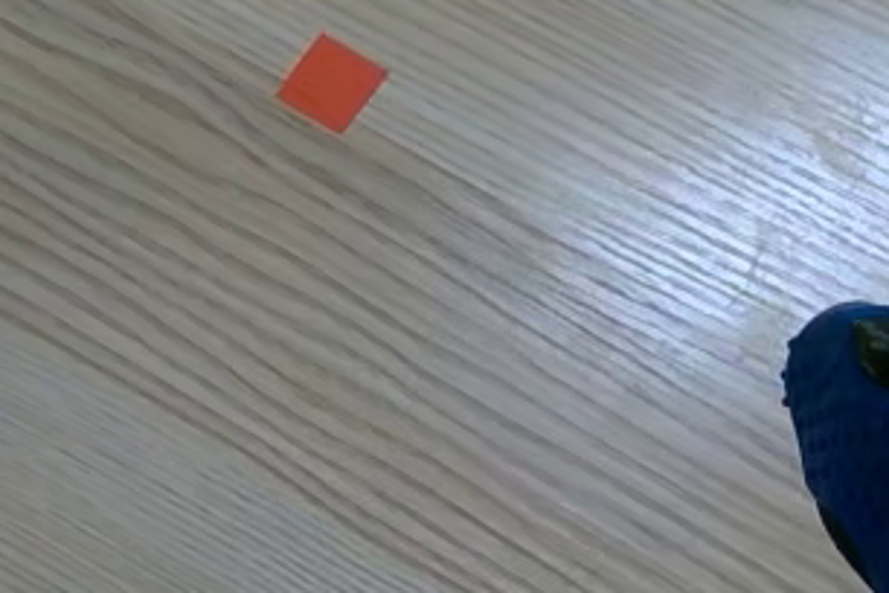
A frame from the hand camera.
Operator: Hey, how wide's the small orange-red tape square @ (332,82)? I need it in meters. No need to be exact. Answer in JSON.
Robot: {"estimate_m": 0.02}
